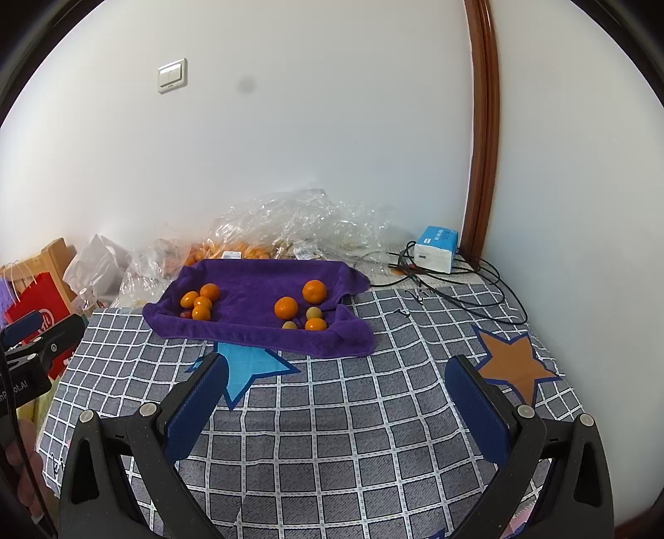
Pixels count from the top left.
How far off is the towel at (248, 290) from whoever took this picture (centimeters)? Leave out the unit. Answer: 49.0
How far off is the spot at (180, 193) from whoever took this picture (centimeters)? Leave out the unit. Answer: 57.3
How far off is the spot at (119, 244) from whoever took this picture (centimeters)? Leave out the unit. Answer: 62.0
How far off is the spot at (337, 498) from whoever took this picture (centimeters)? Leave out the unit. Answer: 19.1
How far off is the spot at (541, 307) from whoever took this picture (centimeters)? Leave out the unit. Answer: 41.5
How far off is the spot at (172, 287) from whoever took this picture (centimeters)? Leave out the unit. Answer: 42.3
